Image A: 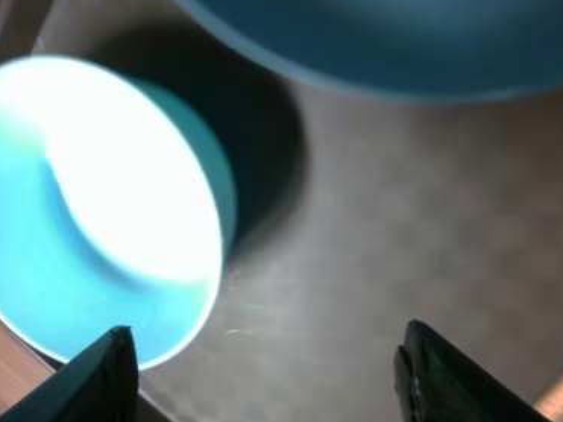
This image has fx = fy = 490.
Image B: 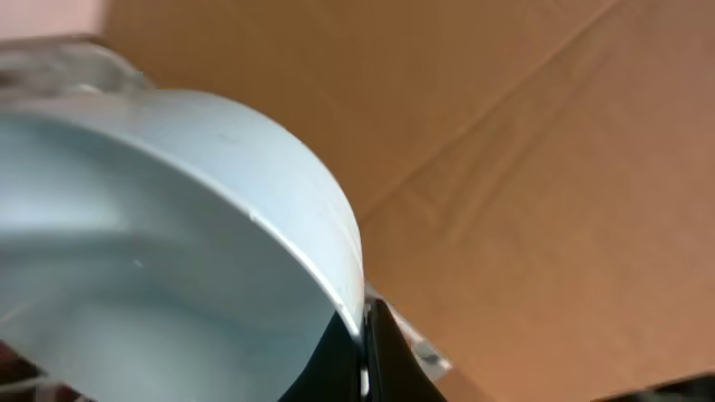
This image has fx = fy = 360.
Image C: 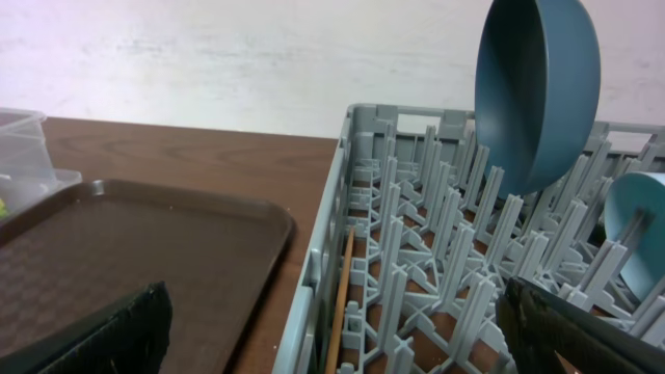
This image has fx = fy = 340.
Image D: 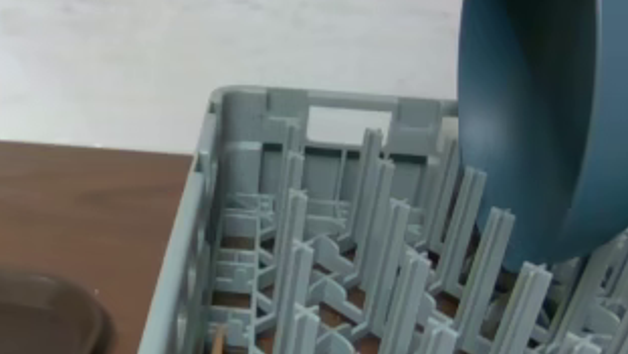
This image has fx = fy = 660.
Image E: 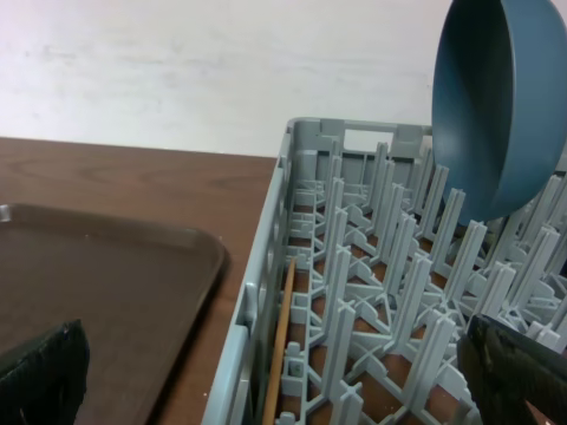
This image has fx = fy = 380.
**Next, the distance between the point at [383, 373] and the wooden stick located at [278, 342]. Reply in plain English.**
roughly 75mm

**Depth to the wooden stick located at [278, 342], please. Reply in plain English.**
I'd say 278mm.

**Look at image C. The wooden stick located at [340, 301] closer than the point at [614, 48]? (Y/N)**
Y

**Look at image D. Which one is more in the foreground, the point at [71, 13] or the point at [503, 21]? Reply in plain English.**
The point at [503, 21] is closer to the camera.

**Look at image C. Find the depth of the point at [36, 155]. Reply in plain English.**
Approximately 392mm.

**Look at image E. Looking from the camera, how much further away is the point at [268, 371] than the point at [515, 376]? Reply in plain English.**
187mm more distance.

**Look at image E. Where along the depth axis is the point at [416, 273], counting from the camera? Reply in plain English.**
The depth is 258mm.

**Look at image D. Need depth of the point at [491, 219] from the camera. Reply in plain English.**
Approximately 362mm.

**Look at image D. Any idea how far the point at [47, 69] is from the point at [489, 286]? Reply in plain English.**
My estimate is 402mm.

